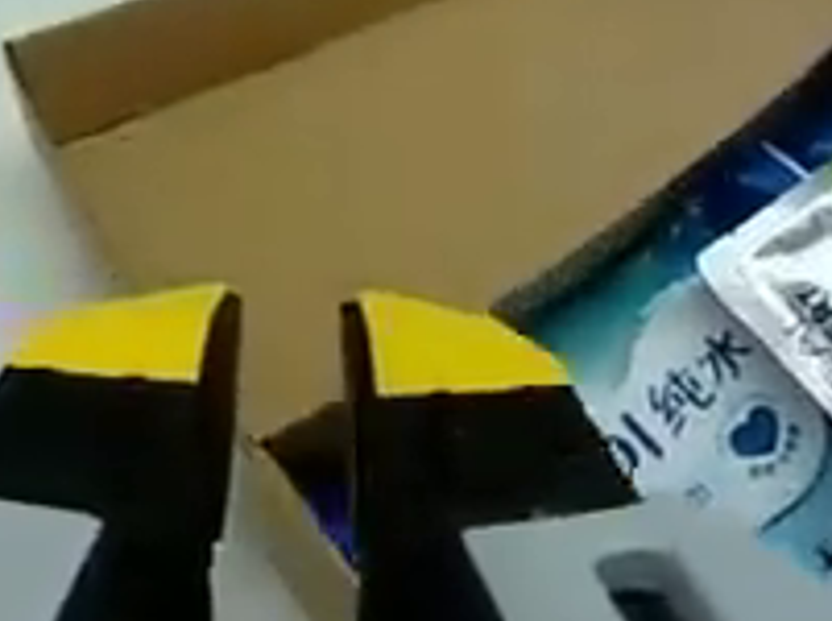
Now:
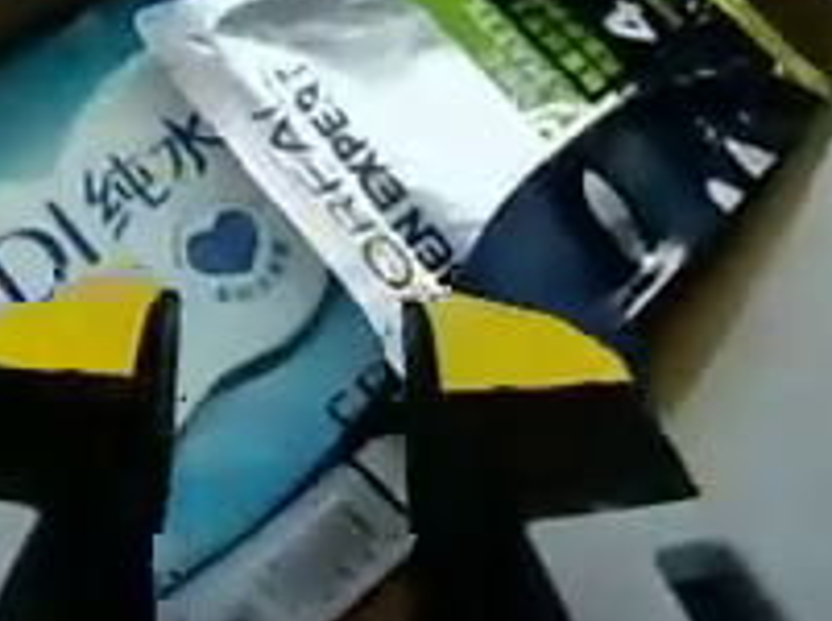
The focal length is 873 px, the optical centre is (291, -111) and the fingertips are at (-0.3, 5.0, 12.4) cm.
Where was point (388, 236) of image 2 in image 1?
out of view
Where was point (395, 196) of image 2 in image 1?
out of view
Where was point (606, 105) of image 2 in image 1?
out of view
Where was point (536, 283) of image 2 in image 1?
out of view
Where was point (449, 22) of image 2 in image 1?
out of view
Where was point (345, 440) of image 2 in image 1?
[821, 571]
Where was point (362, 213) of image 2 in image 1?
out of view
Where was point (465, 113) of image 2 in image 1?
out of view
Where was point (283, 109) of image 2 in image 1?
[805, 323]
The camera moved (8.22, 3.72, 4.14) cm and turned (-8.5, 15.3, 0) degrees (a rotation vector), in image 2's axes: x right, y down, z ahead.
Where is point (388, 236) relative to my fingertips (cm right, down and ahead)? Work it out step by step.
In image 1: out of view, so can't triangulate
Estimated depth ≈ 16.3 cm
Right of the camera ≈ 1.9 cm
Down from the camera ≈ 6.9 cm
Offset = (right, down, depth) - fingertips = (1.9, 6.9, 16.3) - (-0.3, 5.0, 12.4) = (2.2, 1.9, 3.9) cm
Between the fingers? no
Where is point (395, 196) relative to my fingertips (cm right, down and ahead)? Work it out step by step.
In image 1: out of view, so can't triangulate
Estimated depth ≈ 17.0 cm
Right of the camera ≈ 2.1 cm
Down from the camera ≈ 6.3 cm
Offset = (right, down, depth) - fingertips = (2.1, 6.3, 17.0) - (-0.3, 5.0, 12.4) = (2.4, 1.3, 4.6) cm
Between the fingers? no
